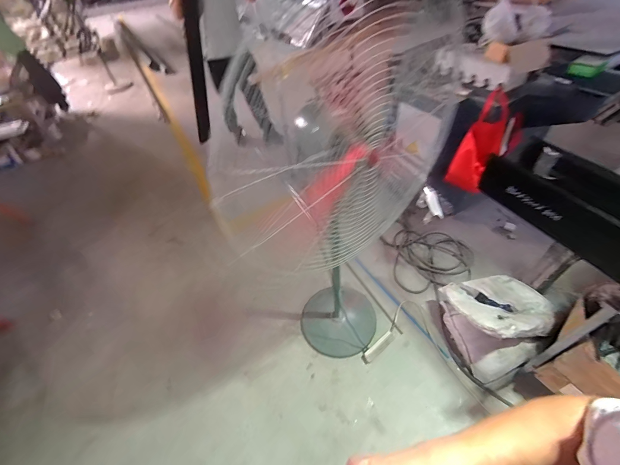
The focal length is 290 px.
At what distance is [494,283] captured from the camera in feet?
4.70

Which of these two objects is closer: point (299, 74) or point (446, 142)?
point (446, 142)

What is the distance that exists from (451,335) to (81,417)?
6.597 feet

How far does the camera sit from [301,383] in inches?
58.01

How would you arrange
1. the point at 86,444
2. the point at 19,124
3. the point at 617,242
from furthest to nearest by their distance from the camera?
1. the point at 19,124
2. the point at 86,444
3. the point at 617,242

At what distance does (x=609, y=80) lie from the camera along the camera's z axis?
130.6cm

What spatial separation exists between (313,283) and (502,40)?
1.58 m

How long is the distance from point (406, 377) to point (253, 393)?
780 mm

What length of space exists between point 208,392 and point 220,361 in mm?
152

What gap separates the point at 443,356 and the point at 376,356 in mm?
343

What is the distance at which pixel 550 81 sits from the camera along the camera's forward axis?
1.37 metres

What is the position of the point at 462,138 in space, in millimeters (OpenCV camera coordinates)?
(853, -529, 1600)

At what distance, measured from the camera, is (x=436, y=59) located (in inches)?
62.15

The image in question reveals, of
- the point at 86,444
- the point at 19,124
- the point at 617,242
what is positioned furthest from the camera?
the point at 19,124

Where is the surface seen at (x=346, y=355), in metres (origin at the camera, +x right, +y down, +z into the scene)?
(0.196, 0.661, 1.537)

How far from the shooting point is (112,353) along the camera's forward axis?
1653 mm

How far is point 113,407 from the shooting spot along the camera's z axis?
58.30 inches

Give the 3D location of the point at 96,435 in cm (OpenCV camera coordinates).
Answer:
(-106.5, 101.4, 142.5)

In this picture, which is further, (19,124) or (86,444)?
(19,124)

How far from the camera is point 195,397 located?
1.47 m

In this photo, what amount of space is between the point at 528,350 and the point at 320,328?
1018 mm

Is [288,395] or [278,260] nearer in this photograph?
[288,395]

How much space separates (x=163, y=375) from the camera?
152.4 centimetres
